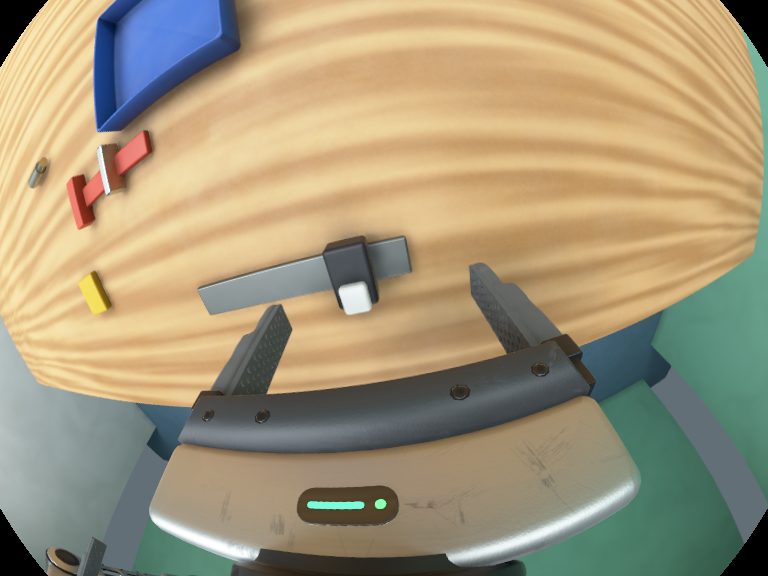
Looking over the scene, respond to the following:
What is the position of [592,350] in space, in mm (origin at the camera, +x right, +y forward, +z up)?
(1284, 1262, -385)

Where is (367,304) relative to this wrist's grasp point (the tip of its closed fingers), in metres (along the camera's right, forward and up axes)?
(-0.005, 0.015, -0.004)

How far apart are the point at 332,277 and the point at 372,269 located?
2.6cm

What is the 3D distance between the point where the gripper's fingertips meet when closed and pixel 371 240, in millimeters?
50

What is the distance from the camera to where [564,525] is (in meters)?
0.023

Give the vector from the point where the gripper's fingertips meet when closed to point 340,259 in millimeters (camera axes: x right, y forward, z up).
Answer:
(-22, 9, 24)

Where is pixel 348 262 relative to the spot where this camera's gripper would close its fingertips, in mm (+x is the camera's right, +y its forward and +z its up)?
(-17, 10, 22)

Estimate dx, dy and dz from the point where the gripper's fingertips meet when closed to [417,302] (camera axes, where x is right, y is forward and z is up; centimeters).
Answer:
(3.1, 5.4, -0.5)

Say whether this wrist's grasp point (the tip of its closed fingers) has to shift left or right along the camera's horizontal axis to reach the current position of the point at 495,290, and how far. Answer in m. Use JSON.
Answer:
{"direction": "right", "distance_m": 0.056}

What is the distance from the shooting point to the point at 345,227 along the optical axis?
0.586 ft

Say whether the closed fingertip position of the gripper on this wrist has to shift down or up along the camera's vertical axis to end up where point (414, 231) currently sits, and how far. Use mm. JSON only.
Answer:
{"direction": "up", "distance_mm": 46}

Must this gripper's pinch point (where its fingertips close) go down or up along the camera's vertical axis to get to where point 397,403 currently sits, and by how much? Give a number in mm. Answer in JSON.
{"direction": "down", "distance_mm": 20}

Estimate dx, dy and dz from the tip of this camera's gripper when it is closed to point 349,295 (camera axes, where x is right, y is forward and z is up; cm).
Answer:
(-1.6, 1.1, 0.2)

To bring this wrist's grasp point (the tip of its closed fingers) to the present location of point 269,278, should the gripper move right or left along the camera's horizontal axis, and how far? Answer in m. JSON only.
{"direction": "left", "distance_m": 0.081}

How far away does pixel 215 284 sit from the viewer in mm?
188

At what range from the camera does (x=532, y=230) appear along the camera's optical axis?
0.181 m

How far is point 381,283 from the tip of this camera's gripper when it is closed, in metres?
0.047

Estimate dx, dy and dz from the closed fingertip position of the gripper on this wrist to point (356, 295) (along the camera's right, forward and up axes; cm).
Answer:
(-1.2, 1.2, 0.2)

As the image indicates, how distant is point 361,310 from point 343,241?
46mm

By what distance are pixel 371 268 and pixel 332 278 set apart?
0.026 meters
